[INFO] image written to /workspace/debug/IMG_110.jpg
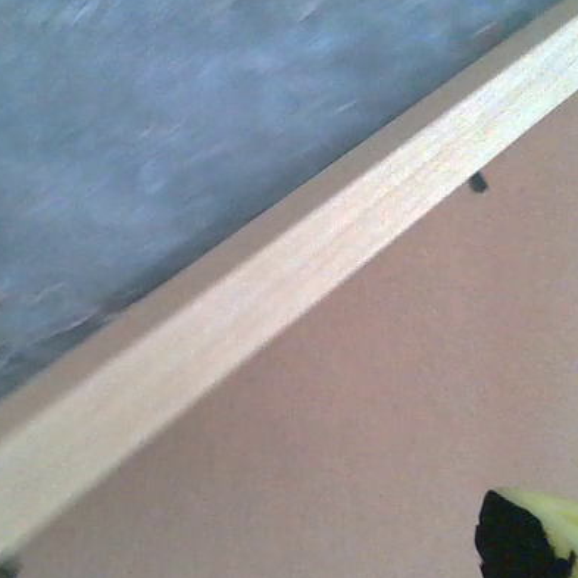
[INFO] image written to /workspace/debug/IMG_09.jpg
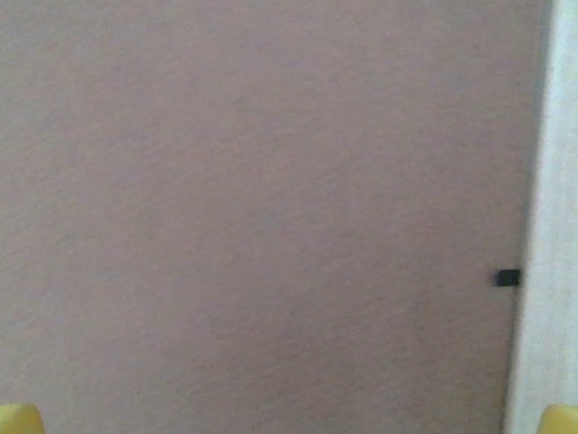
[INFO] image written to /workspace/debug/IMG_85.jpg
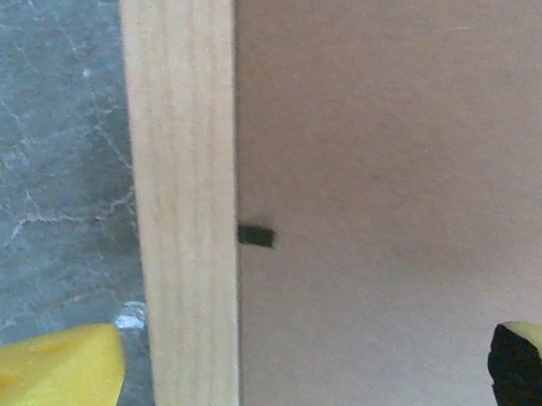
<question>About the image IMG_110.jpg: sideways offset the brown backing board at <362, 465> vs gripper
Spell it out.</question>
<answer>Two inches to the right.</answer>
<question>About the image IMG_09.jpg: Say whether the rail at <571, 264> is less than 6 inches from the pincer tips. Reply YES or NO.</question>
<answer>YES.</answer>
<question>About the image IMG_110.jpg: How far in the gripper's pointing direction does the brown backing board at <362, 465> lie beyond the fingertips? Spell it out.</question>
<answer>Three inches.</answer>
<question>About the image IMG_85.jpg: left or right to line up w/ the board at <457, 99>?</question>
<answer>Right.</answer>
